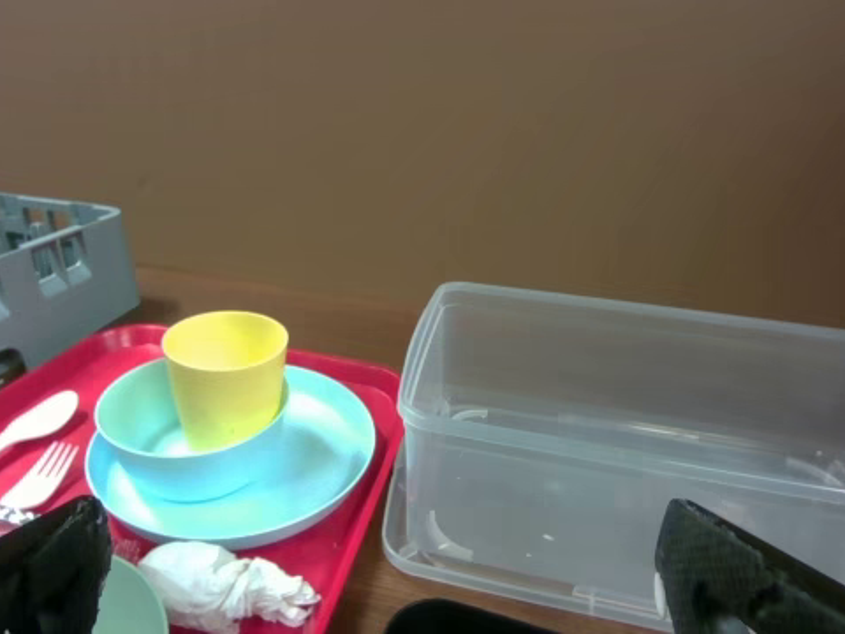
To avoid the white fork located at (39, 483), the gripper should sidestep right.
If the robot picked up the white fork located at (39, 483), it would carry it to the white napkin located at (219, 589) by moving it to the right in the frame.
Which way the light blue plate located at (277, 508) moves to reach the white fork located at (39, 483), left or right in the image: left.
The way the white napkin located at (219, 589) must go, vertically in the frame, to land at the white fork located at (39, 483) is up.
